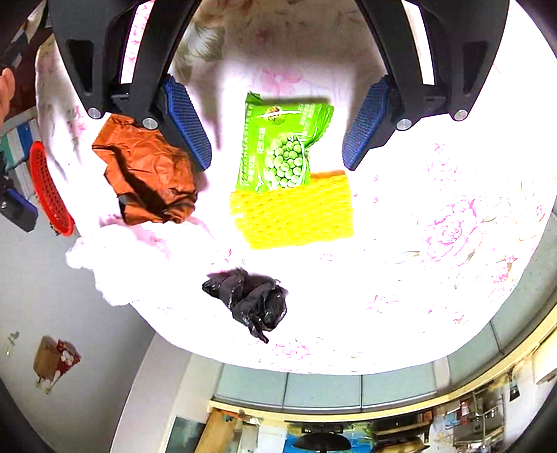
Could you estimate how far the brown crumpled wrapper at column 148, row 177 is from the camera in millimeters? ~110 mm
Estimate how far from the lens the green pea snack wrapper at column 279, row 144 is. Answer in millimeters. ~105 mm
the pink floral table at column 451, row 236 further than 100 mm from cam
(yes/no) yes
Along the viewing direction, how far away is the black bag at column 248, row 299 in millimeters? ~174 mm
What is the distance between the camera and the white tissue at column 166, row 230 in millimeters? ~147 mm
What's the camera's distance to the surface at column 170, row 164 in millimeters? ~111 mm
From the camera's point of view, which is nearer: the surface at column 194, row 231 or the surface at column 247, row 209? the surface at column 247, row 209
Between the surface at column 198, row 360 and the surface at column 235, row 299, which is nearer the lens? the surface at column 235, row 299
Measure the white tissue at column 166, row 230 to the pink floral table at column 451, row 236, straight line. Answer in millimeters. ~233 mm
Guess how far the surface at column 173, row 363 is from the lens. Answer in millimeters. ~766 mm
